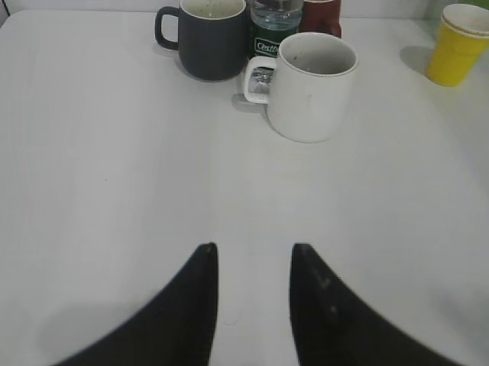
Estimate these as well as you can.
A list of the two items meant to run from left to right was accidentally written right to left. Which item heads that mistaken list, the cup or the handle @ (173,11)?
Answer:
the cup
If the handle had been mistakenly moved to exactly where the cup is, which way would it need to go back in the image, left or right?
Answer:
left
